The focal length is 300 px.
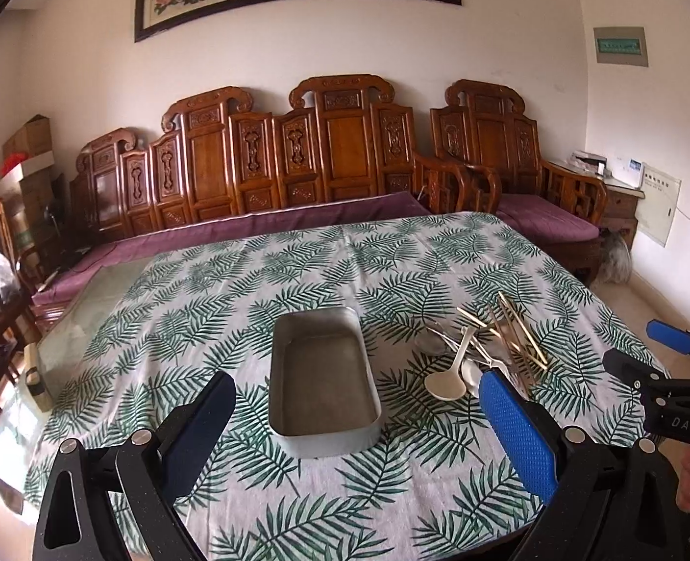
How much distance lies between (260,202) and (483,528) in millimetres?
1493

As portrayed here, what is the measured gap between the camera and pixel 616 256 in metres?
1.26

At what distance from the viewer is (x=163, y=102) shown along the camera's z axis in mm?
1200

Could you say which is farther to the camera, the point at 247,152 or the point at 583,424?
the point at 247,152

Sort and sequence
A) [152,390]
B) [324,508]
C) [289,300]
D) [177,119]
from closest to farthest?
[324,508]
[152,390]
[289,300]
[177,119]

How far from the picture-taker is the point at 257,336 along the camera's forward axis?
1.588 feet

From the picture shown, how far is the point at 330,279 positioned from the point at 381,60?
4.274ft

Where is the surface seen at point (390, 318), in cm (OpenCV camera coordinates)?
(7.7, 6.4, 49.9)

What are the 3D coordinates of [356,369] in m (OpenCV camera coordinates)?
(0.015, 0.124, 0.406)

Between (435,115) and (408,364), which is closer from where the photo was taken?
(408,364)

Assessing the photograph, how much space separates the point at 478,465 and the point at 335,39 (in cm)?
170.1

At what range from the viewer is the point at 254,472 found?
28.0 centimetres

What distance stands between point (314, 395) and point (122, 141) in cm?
176.8

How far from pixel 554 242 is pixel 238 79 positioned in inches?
65.36

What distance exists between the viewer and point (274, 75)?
4.051 ft

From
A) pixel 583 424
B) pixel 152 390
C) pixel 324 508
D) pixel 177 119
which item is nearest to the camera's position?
pixel 324 508

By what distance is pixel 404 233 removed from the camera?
0.79 m

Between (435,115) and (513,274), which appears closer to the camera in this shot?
(513,274)

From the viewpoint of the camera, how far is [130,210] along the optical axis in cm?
135.9

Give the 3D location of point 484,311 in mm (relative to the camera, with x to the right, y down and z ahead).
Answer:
(248, 54, 493)

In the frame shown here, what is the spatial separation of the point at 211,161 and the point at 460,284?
134.1 centimetres

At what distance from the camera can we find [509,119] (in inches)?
53.17

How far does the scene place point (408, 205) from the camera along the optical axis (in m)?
1.30
